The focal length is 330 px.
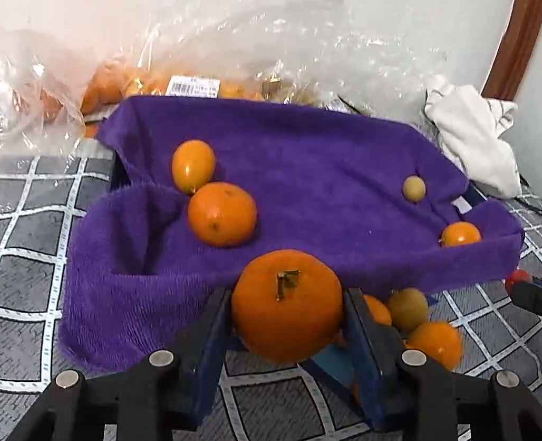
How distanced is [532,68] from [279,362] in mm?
783

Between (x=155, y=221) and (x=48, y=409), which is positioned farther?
(x=155, y=221)

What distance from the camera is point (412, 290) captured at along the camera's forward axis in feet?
0.580

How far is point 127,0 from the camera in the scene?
31.7 cm

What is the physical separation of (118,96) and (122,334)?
0.302 metres

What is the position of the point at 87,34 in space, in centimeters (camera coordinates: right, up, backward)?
(-24.6, 24.3, -32.5)

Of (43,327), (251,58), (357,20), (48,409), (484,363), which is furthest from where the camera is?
(357,20)

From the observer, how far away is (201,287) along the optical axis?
0.134 m

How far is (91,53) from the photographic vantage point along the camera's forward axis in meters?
0.340

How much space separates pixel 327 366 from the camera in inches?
6.09

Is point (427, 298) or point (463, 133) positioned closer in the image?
point (427, 298)

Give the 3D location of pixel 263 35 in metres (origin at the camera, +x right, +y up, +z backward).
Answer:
(-0.012, 0.241, -0.374)

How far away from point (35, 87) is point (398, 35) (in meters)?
0.532

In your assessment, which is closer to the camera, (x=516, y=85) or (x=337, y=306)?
(x=337, y=306)

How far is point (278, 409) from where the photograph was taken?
131 millimetres

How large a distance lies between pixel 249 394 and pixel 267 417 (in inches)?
0.55

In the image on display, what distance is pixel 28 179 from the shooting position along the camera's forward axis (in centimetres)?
19.5

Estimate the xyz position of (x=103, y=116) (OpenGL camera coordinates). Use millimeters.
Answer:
(-183, 110, -304)

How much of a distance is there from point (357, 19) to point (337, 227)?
1.254 feet

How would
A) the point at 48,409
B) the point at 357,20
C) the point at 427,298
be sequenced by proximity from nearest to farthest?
the point at 48,409 < the point at 427,298 < the point at 357,20

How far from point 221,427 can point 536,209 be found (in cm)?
54.1

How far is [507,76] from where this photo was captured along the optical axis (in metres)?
0.526

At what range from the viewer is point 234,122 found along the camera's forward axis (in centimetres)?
29.7
